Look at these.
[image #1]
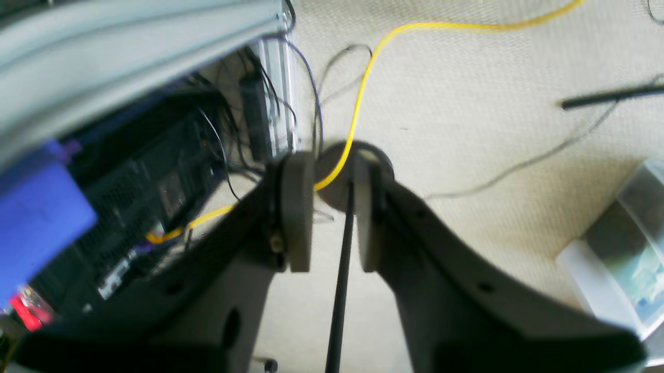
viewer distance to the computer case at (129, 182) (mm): 439
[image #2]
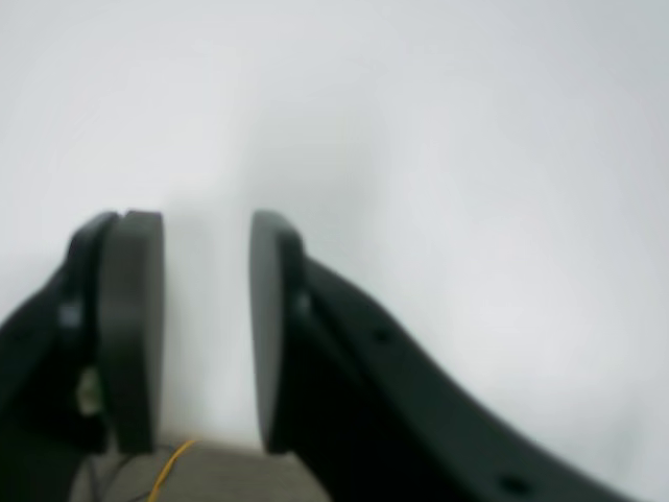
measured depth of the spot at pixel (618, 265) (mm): 209
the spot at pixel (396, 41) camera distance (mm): 203
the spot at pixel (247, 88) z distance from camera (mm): 189
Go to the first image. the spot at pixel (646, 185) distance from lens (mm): 608
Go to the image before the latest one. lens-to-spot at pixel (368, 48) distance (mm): 541
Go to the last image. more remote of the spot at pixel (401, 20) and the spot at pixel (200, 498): spot at pixel (200, 498)
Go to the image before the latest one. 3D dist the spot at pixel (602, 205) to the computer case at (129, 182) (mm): 1007
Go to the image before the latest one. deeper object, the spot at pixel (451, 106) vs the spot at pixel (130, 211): spot at pixel (451, 106)
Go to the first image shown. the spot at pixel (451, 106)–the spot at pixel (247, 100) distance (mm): 427
